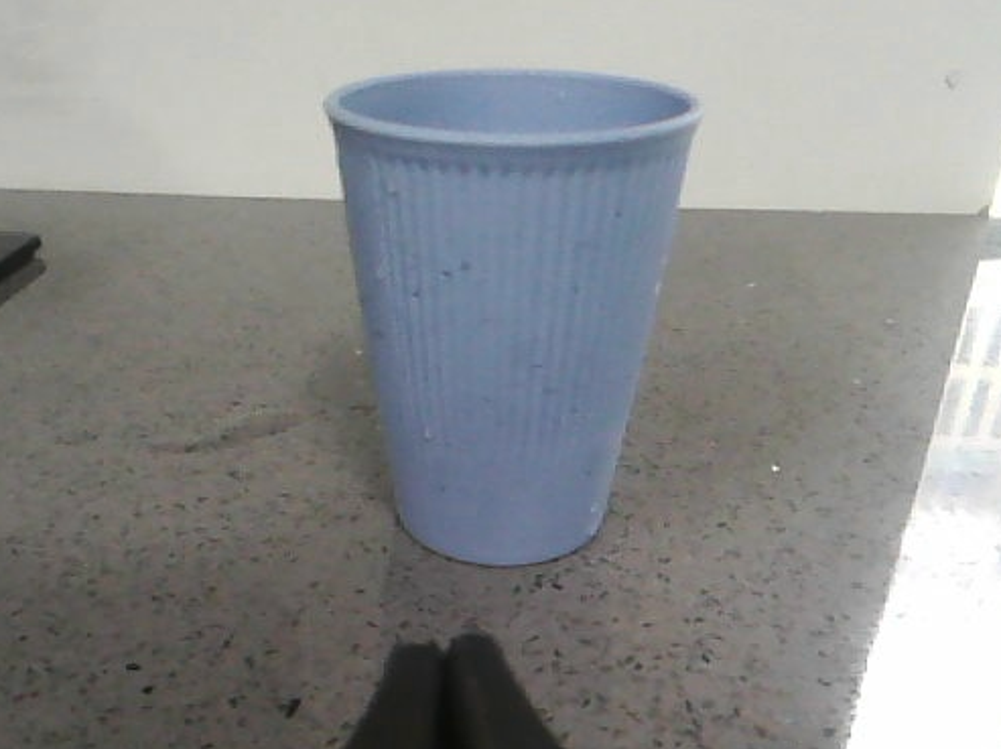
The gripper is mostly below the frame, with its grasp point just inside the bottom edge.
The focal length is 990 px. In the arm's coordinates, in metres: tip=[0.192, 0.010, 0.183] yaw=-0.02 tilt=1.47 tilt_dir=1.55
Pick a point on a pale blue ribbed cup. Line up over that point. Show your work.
Pale blue ribbed cup: at (510, 313)
Spot straight below the gripper: below the picture
Offset right in the picture ≈ 0.015 m
Offset up in the picture ≈ 0.107 m
Picture right, in the arm's axes = (cos(yaw), sin(yaw)) = (cos(-0.02), sin(-0.02)) = (1.000, -0.020)
Picture up, in the arm's axes = (-sin(yaw), cos(yaw)) = (0.020, 1.000)
Move = offset right × picture right + offset up × picture up = 0.015 × (1.000, -0.020) + 0.107 × (0.020, 1.000) = (0.017, 0.107) m
Goal = tip + move = (0.192, 0.010) + (0.017, 0.107) = (0.209, 0.117) m
Length of the move = √(0.017² + 0.107²) = 0.108 m
Lined up before the move (within 0.02 m)? 0.108 ≥ 0.02, so no
